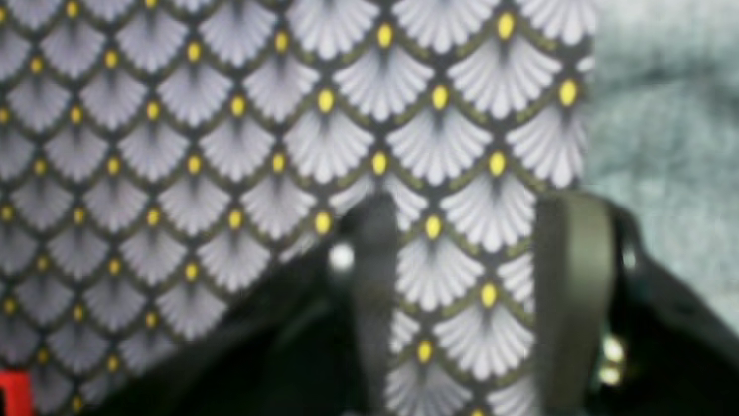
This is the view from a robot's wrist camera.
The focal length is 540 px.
- Measure the straight-line distance from the point at (444,367) to the point at (578,112). In centimeters, please. Tell me briefly.
- About 8.8 cm, straight-line.
- Give the range difference of the point at (22,259) relative to the point at (444,367). In centimeters, please. Answer in a sentence.
- The point at (22,259) is 9.2 cm farther back.
- If you measured from the camera, how much farther would the point at (131,366) be than the point at (684,147) in centimeters? Tell me briefly.
- By about 11.3 cm.
- Tell which is farther away: the point at (296,135) or the point at (578,112). Answer in a sentence.
- It would be the point at (296,135).
- Depth estimate for the point at (319,9), please. In centimeters, please. Answer in a sentence.
- It's 18.8 cm away.
